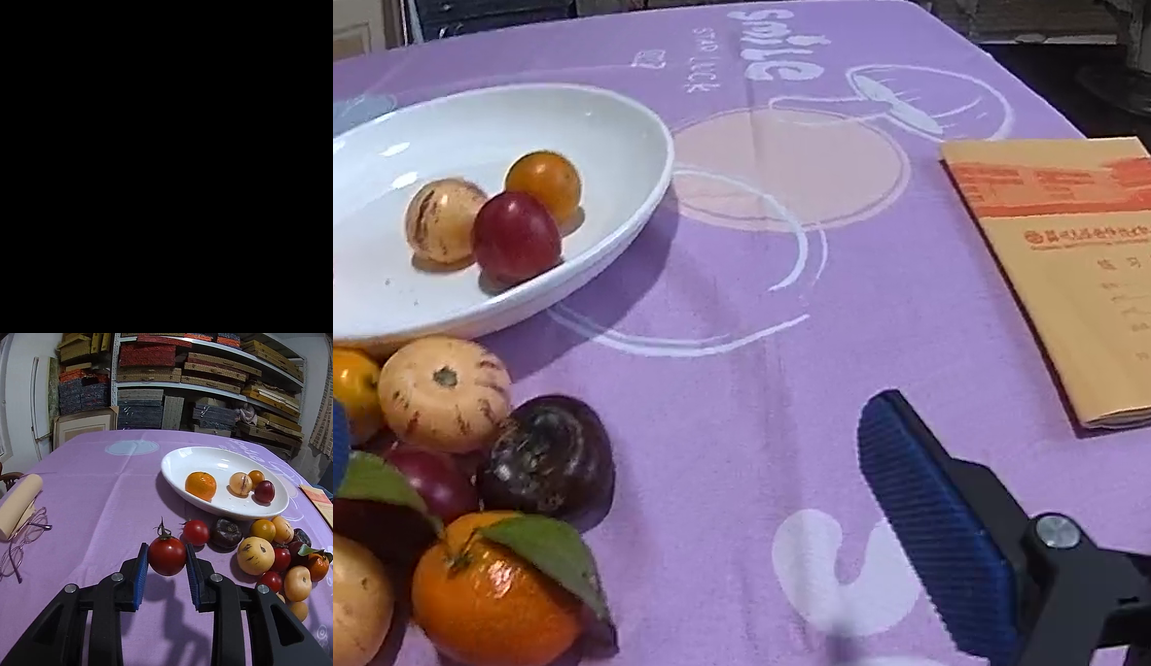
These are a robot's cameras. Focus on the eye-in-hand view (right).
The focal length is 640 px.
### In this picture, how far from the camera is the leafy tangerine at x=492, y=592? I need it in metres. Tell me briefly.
The z-distance from the camera to the leafy tangerine at x=492, y=592 is 0.137 m.

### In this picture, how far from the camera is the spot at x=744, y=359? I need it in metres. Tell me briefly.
The z-distance from the camera to the spot at x=744, y=359 is 0.247 m.

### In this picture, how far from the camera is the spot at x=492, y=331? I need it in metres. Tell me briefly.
The z-distance from the camera to the spot at x=492, y=331 is 0.234 m.

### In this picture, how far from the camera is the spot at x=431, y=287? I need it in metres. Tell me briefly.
The z-distance from the camera to the spot at x=431, y=287 is 0.267 m.

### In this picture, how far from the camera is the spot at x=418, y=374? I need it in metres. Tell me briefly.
The z-distance from the camera to the spot at x=418, y=374 is 0.196 m.

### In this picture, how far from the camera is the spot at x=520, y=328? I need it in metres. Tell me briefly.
The z-distance from the camera to the spot at x=520, y=328 is 0.262 m.

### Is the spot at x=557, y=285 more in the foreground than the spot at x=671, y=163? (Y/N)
Y

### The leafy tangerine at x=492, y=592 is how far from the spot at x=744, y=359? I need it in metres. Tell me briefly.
Straight-line distance, the spot at x=744, y=359 to the leafy tangerine at x=492, y=592: 0.136 m.

